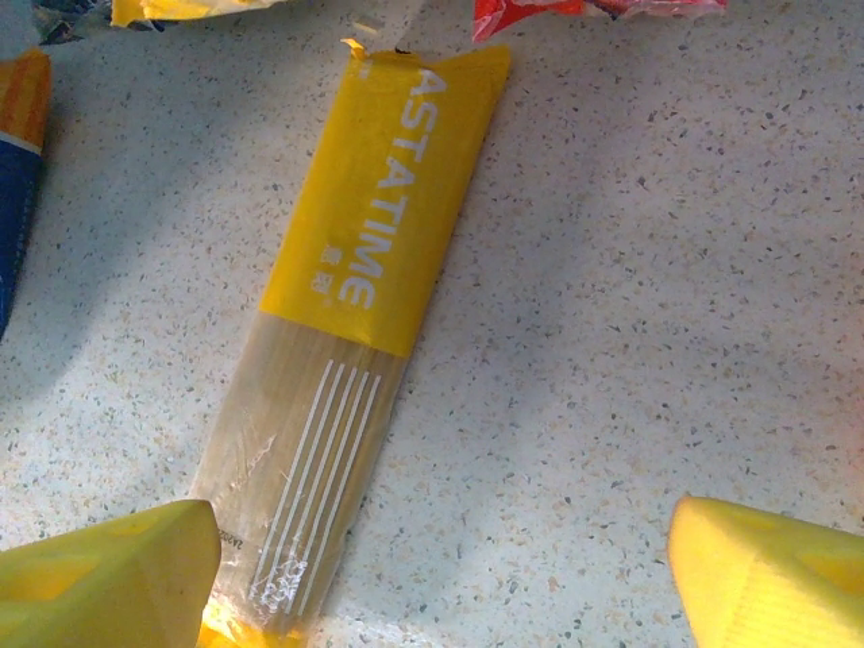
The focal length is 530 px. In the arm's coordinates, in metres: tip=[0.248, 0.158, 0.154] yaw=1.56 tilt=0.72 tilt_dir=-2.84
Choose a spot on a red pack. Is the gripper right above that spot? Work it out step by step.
Red pack: at (488, 20)
Spot straight below the gripper: (528, 477)
Offset right in the picture ≈ 0.002 m
Offset up in the picture ≈ 0.163 m
Picture right, in the arm's axes = (cos(yaw), sin(yaw)) = (cos(1.56), sin(1.56)) = (0.011, 1.000)
Picture up, in the arm's axes = (-sin(yaw), cos(yaw)) = (-1.000, 0.011)
Move = offset right × picture right + offset up × picture up = 0.002 × (0.011, 1.000) + 0.163 × (-1.000, 0.011) = (-0.163, 0.004) m
New position = tip + move = (0.248, 0.158) + (-0.163, 0.004) = (0.085, 0.162) m
Length of the move = √((-0.163)² + 0.004²) = 0.163 m
Lined up (within 0.02 m)? 0.163 ≥ 0.02, so no
